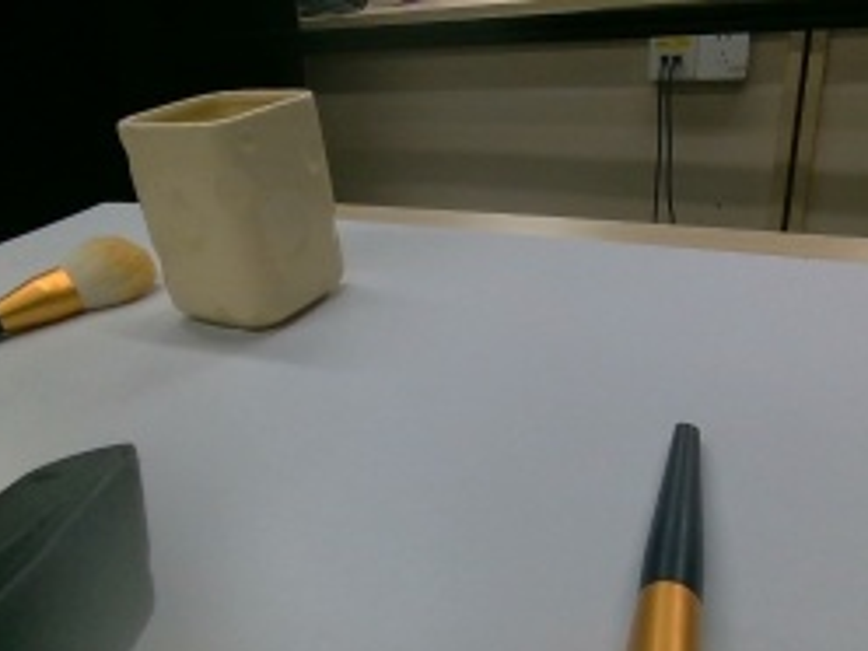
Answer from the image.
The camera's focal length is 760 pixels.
**Question:** Which way, left or right, is the wrong direction to pan the camera to centre the cup?
**Answer:** right

**Question:** Compared with panning right, does panning the camera left carry less or more chance of the cup blocking the middle of the view?
**Answer:** more

